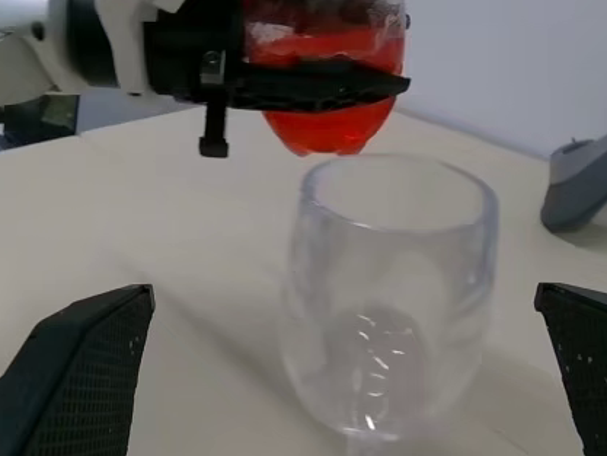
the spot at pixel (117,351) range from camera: 81 mm
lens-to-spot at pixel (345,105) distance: 250 mm
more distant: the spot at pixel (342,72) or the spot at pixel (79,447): the spot at pixel (342,72)
